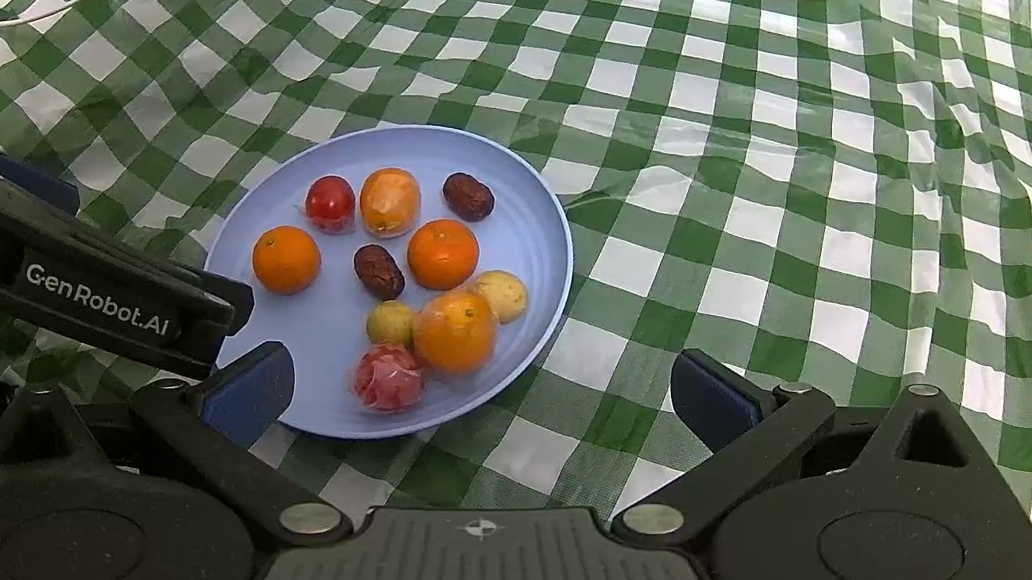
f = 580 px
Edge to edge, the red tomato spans 3.1 cm.
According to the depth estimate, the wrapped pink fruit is 24.8 cm from the camera.
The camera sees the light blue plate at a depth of 32.0 cm.
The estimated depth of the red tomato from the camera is 32.8 cm.
